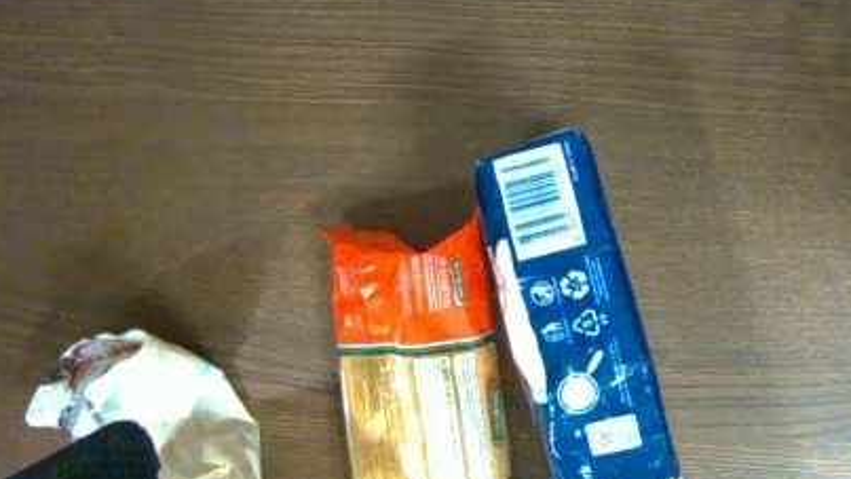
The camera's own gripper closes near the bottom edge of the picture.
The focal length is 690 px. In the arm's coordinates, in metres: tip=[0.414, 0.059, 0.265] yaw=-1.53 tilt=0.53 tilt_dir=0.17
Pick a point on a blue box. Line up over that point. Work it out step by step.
Blue box: pixel (564, 292)
Where the gripper would land: (561, 329)
Offset right in the picture ≈ 0.002 m
Offset up in the picture ≈ 0.016 m
Picture right, in the arm's axes = (cos(yaw), sin(yaw)) = (cos(-1.53), sin(-1.53)) = (0.041, -0.999)
Picture up, in the arm's axes = (-sin(yaw), cos(yaw)) = (0.999, 0.041)
Move = offset right × picture right + offset up × picture up = 0.002 × (0.041, -0.999) + 0.016 × (0.999, 0.041) = (0.016, -0.001) m
Target = tip + move = (0.414, 0.059) + (0.016, -0.001) = (0.430, 0.058) m
Length of the move = √(0.016² + (-0.001)²) = 0.016 m
Lined up before the move (within 0.02 m)? 0.016 < 0.02, so yes
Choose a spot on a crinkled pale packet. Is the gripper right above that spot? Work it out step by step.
Crinkled pale packet: pixel (129, 376)
Where the gripper would land: (561, 329)
Offset right in the picture ≈ -0.205 m
Offset up in the picture ≈ -0.029 m
Picture right, in the arm's axes = (cos(yaw), sin(yaw)) = (cos(-1.53), sin(-1.53)) = (0.041, -0.999)
Picture up, in the arm's axes = (-sin(yaw), cos(yaw)) = (0.999, 0.041)
Move = offset right × picture right + offset up × picture up = -0.205 × (0.041, -0.999) + (-0.029) × (0.999, 0.041) = (-0.037, 0.204) m
Target = tip + move = (0.414, 0.059) + (-0.037, 0.204) = (0.377, 0.263) m
Length of the move = √((-0.037)² + 0.204²) = 0.207 m
Lined up (within 0.02 m)? 0.207 ≥ 0.02, so no
